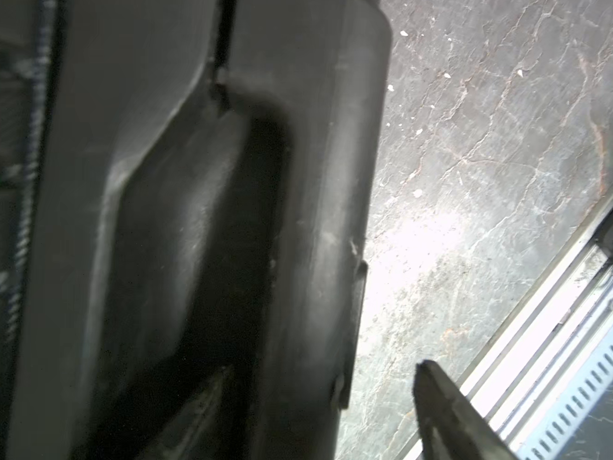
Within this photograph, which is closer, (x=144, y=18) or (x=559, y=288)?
(x=144, y=18)

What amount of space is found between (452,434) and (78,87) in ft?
0.343

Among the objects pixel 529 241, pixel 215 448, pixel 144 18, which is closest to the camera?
pixel 144 18

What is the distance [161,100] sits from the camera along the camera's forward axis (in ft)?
0.206

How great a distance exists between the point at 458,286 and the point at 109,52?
0.316 m

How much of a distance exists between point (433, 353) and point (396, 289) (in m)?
0.071

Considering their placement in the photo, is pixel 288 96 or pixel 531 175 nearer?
pixel 288 96

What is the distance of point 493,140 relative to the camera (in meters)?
0.294

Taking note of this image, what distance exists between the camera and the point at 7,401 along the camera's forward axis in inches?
2.58

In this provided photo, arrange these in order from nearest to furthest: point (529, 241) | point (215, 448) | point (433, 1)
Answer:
point (215, 448) → point (433, 1) → point (529, 241)

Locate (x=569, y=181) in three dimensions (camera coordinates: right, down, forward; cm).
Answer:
(27.5, -4.7, 30.4)

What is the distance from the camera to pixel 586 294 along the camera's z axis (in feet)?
1.017

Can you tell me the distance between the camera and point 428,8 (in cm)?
28.1

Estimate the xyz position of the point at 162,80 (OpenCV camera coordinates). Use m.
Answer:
(-0.029, -0.028, 0.062)

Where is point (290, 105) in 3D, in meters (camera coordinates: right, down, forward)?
(-0.003, -0.026, 0.068)

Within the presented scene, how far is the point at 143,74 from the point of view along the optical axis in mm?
62

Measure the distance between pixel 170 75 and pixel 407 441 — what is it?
13.91 inches

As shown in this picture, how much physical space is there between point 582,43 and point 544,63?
0.163 ft

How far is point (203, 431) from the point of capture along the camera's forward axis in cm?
7.6

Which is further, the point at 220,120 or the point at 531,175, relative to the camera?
the point at 531,175

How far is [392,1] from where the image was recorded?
27.8cm

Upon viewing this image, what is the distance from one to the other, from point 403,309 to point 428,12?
26.9 cm

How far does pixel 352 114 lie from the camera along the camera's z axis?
67 millimetres
